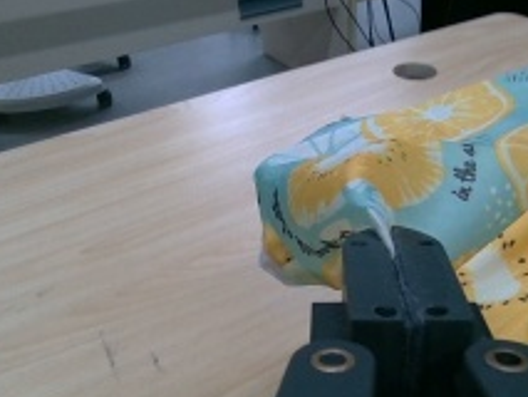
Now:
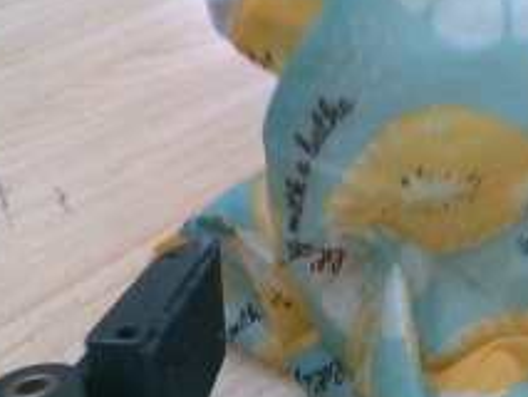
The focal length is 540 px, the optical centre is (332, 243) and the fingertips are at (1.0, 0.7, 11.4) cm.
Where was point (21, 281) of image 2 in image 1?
out of view
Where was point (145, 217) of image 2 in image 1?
[218, 378]
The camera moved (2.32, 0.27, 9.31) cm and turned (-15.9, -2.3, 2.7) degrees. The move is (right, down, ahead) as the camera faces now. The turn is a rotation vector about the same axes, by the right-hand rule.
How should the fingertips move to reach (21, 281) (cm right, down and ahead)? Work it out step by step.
In image 1: out of view, so can't triangulate
Depth by eye ≈ 19.2 cm
Right of the camera ≈ -11.2 cm
Down from the camera ≈ 1.4 cm
From the fingertips = (right, down, depth) - fingertips = (-11.2, 1.4, 19.2) - (1.0, 0.7, 11.4) = (-12.2, 0.7, 7.8) cm
Between the fingers? no
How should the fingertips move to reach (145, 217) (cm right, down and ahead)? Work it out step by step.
In image 1: (218, 378)
Lens distortion: small
Without the rotation = (218, 378) rotated by (15.9, 2.3, -2.7) degrees = (246, 230)
Shift in x = 246 - 145 = 101 px
Pixels from centre = 246 - 332 = -86 px
Depth = (focal length × move right - pixels from centre × move ahead) / shift = (540 × 2.32 - (-86) × 9.31) / 101 = (1252.8 - (-800.66)) / 101 = 2053.46 / 101 = 20.3 cm
Right of the camera = (x - centre x) × depth / focal length = (145 - 332) × 20.3 / 540 = -7.0 cm
Down from the camera = (y - centre y) × depth / focal length = (217 - 243) × 20.3 / 540 = -1.0 cm
From the fingertips = (right, down, depth) - fingertips = (-7.0, -1.0, 20.3) - (1.0, 0.7, 11.4) = (-8.0, -1.7, 8.9) cm
Between the fingers? no
